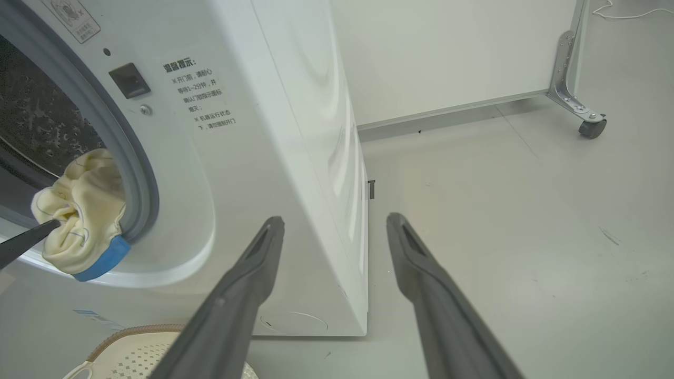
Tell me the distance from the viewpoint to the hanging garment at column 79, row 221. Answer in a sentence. Seen from the camera, the hanging garment at column 79, row 221 lies at a depth of 28.3 cm.
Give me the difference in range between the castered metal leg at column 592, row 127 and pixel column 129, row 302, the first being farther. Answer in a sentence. Seen from the camera, the castered metal leg at column 592, row 127 lies further off than pixel column 129, row 302 by about 21.9 cm.
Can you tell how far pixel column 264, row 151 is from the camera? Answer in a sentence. Relative to the camera, pixel column 264, row 151 sits at a depth of 19.2 cm.
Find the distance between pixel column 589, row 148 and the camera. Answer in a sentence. The distance between the lens and pixel column 589, row 148 is 62.0 cm.
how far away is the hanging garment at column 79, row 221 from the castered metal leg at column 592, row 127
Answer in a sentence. From the castered metal leg at column 592, row 127 to the hanging garment at column 79, row 221 it is 100.9 cm.
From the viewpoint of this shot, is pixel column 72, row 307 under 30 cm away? no
